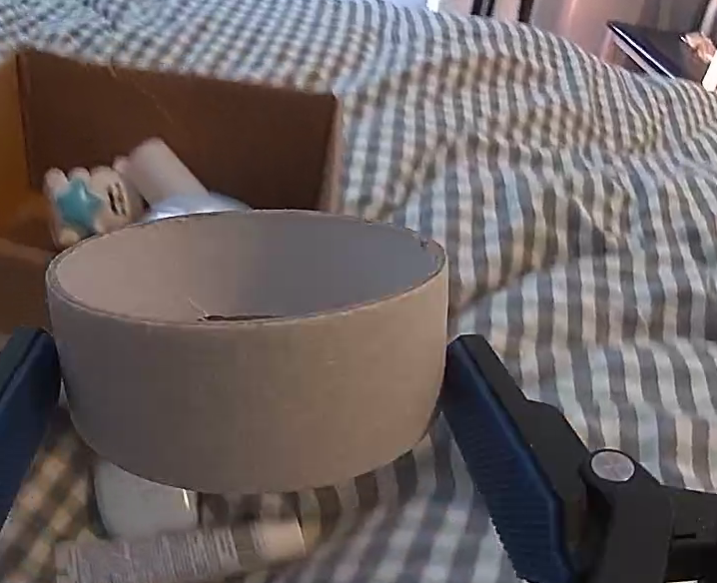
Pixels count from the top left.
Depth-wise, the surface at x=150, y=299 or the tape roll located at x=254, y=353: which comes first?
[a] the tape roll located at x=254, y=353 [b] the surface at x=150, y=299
a
